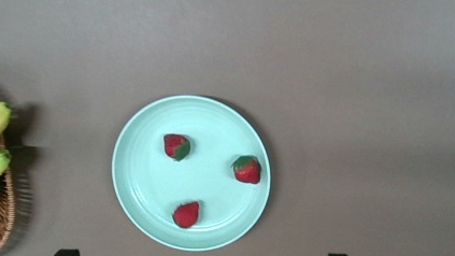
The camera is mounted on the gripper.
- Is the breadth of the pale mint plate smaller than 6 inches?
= no
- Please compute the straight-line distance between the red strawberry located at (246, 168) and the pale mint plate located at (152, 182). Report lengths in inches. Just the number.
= 5.2
